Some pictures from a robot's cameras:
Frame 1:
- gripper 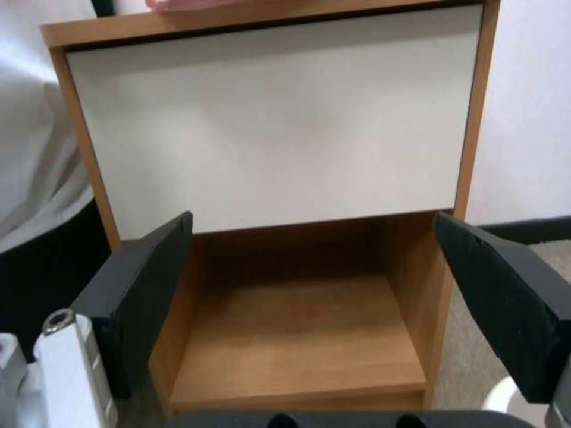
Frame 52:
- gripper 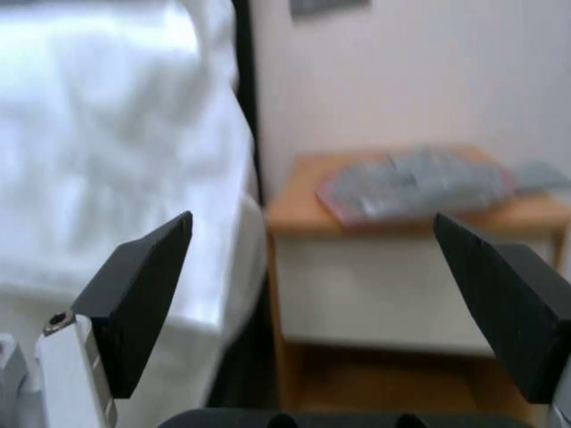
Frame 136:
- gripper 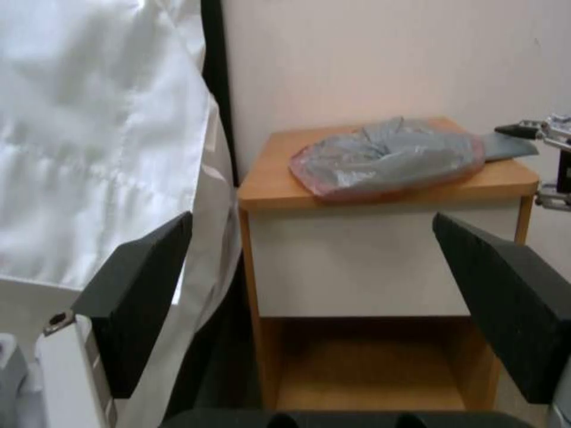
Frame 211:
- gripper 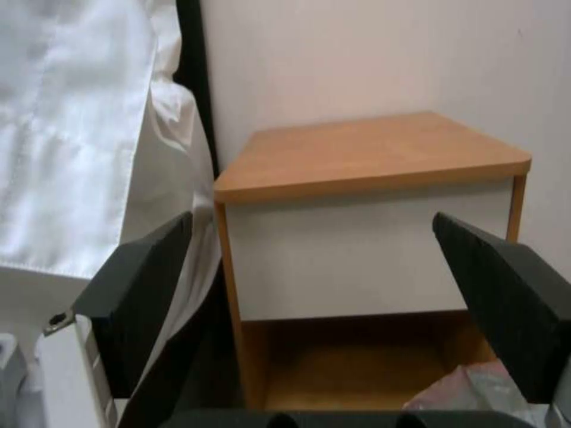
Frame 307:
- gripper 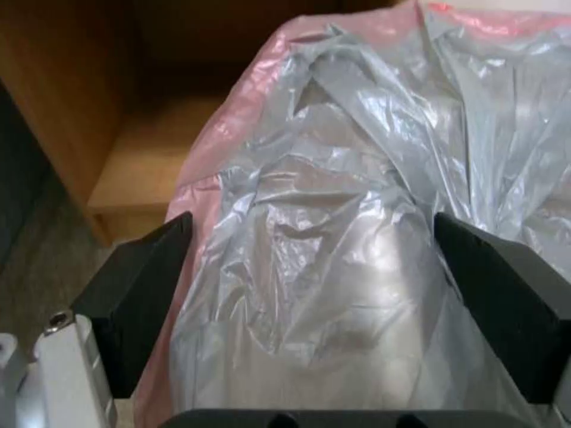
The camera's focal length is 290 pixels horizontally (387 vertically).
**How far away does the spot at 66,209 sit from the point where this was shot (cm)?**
47.2

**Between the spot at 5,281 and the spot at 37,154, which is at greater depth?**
spot at 37,154

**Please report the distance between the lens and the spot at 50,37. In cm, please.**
33.0

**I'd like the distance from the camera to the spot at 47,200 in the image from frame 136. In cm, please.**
13.6

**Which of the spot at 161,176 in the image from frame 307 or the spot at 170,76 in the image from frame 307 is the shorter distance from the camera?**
spot at 161,176 in the image from frame 307

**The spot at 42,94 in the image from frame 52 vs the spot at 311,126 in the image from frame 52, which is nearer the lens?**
spot at 42,94 in the image from frame 52

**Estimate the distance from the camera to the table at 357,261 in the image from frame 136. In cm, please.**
42.3

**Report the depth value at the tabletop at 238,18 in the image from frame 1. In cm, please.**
22.7

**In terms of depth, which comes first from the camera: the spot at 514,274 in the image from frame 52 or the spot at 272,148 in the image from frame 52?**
spot at 514,274 in the image from frame 52

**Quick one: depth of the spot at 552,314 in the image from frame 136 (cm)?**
7.0

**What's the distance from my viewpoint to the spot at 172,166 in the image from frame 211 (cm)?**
21.3

